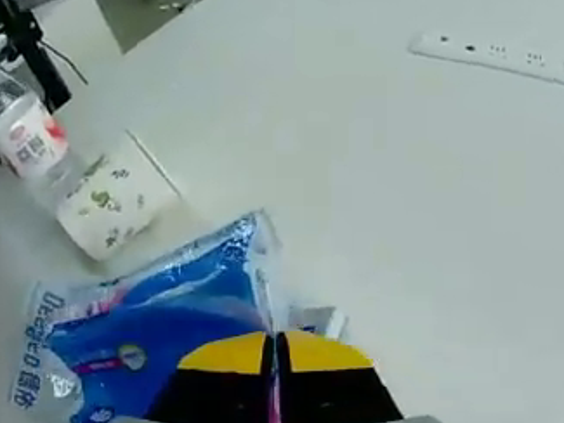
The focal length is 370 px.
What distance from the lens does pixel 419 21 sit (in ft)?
1.193

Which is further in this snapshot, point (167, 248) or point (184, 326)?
point (167, 248)

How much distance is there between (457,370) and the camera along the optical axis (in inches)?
6.10

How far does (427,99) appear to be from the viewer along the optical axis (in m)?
0.278

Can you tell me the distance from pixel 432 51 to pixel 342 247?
0.235 meters

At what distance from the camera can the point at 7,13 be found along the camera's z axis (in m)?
0.403

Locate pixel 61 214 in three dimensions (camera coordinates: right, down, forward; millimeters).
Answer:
(-150, 5, 219)

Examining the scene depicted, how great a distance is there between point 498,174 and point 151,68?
1.432ft

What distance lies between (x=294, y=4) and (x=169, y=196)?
15.17 inches

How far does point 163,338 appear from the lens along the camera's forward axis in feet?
0.486

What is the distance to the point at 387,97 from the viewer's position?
0.958 ft

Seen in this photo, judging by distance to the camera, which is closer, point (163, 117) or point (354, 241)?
point (354, 241)

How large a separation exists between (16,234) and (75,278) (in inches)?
4.86

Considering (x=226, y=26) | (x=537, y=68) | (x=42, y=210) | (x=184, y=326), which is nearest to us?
(x=184, y=326)

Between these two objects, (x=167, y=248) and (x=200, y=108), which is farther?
(x=200, y=108)

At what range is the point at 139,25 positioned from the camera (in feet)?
9.604

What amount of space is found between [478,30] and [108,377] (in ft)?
1.467

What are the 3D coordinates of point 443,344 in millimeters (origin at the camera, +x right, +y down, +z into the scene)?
(82, 69, 165)

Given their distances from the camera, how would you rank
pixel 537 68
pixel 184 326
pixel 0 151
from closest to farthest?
pixel 184 326 < pixel 0 151 < pixel 537 68

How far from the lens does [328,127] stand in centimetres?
28.6

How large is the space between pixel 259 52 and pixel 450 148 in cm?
25.5

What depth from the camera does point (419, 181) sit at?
23.1cm

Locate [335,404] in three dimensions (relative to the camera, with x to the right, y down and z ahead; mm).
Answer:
(12, 42, 71)
